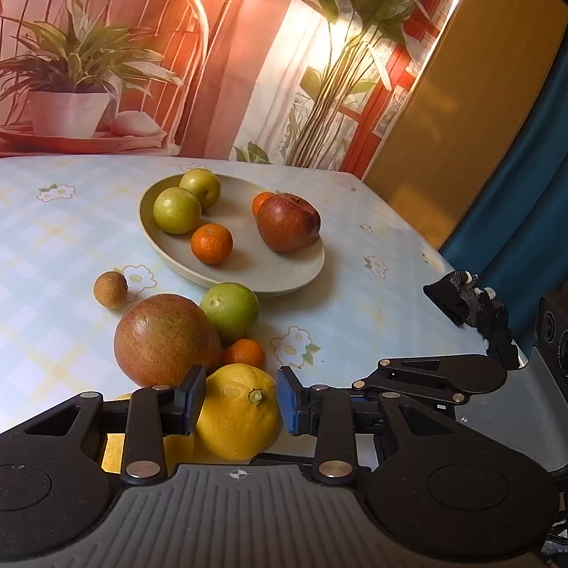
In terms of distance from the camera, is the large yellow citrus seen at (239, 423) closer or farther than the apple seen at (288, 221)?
closer
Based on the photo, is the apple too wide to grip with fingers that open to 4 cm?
yes
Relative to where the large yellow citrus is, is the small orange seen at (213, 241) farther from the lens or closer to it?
farther
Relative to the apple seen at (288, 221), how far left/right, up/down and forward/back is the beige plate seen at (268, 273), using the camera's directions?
left by 1.8 cm, down by 4.8 cm and forward by 1.4 cm
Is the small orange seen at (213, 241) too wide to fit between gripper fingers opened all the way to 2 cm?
yes
